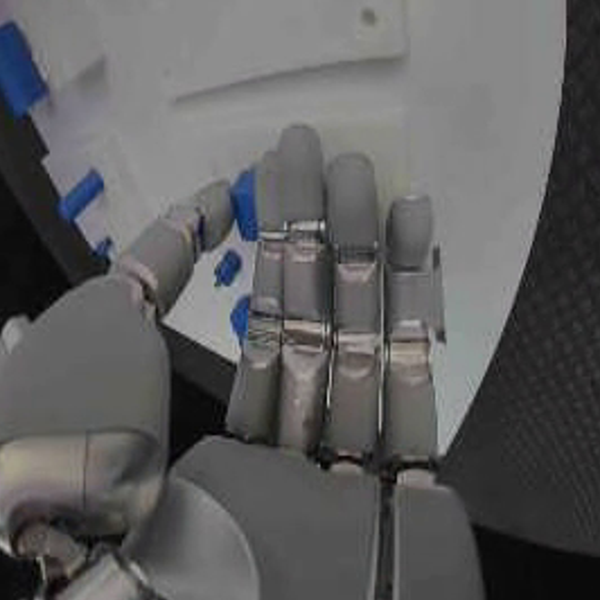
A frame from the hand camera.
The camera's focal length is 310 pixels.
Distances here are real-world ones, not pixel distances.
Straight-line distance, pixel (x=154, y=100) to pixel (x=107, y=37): 4.2 centimetres.
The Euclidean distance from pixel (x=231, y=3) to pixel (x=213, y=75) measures 2.8 centimetres.
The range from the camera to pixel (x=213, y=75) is 11.0 centimetres.
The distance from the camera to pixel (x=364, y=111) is 10.3 centimetres.
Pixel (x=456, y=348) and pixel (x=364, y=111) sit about 10.9 centimetres from each other.
